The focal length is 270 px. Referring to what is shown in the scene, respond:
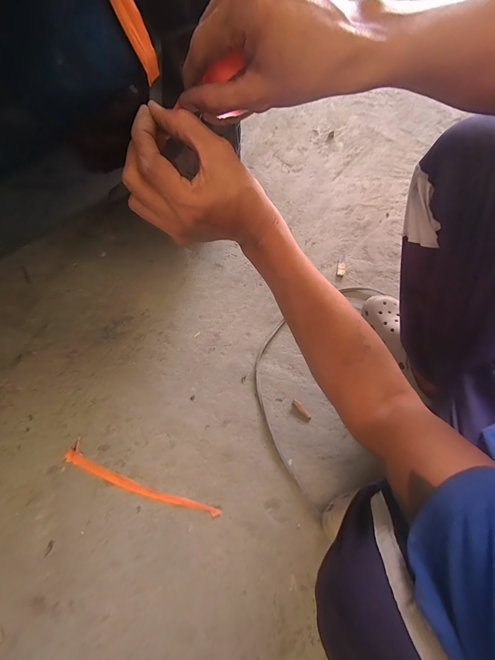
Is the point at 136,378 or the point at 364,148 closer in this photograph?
the point at 136,378

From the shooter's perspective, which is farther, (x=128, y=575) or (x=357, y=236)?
(x=357, y=236)

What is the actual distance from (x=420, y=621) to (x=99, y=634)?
594 millimetres

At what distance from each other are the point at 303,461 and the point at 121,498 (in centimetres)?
37.6

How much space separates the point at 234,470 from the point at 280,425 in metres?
0.133

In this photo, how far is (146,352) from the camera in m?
0.637

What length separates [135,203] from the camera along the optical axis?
9.46 inches

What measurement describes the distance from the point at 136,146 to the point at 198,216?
6.9 cm

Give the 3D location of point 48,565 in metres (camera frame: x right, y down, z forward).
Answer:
(-0.370, 0.439, 0.509)

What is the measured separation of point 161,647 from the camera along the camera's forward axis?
48.1 centimetres

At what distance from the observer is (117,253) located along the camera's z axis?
722 millimetres

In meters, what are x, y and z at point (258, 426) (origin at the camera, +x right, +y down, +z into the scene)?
(0.025, 0.213, 0.602)

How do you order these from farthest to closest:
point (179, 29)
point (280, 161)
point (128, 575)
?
point (280, 161) > point (128, 575) > point (179, 29)

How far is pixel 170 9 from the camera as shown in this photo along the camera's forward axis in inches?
8.41

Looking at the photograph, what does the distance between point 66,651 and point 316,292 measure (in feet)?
2.446

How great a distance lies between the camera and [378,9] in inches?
7.86

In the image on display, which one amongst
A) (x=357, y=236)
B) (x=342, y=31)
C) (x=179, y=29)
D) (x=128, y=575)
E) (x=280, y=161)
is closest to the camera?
(x=342, y=31)

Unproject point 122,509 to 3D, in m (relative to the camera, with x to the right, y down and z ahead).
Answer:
(-0.248, 0.355, 0.540)

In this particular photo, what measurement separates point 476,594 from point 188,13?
0.451 meters

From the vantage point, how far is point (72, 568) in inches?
19.66

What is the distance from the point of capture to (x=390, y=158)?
89.8cm

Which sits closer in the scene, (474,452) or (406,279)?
(474,452)

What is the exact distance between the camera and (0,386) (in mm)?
586
